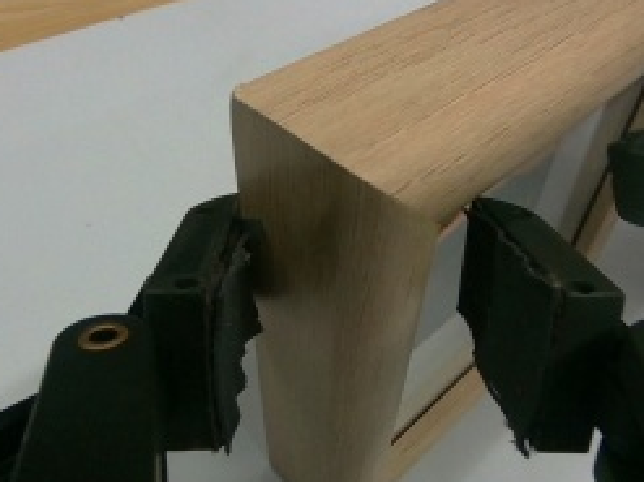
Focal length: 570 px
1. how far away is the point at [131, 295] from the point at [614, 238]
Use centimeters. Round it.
roughly 19 centimeters
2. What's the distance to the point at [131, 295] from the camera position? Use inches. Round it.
roughly 8 inches
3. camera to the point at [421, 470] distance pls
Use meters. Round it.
roughly 0.17 meters
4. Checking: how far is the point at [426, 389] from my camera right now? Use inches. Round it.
roughly 5 inches
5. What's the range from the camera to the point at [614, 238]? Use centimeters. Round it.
roughly 23 centimeters
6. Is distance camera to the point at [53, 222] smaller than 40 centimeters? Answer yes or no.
yes
